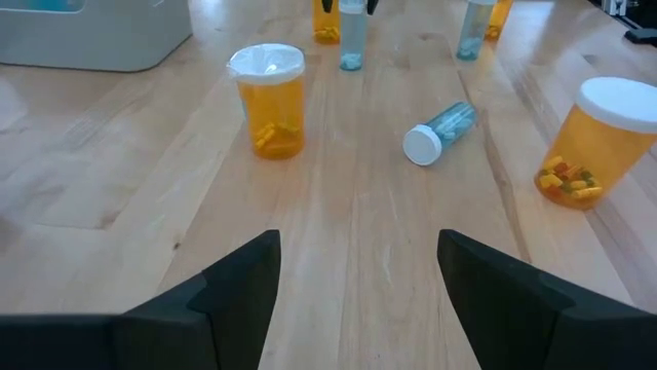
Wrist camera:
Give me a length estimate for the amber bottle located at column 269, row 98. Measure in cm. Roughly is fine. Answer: I'd say 7 centimeters.
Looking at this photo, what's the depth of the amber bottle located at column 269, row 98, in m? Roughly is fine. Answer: Depth: 0.20 meters.
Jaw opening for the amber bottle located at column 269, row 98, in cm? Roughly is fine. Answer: 4 centimeters wide.
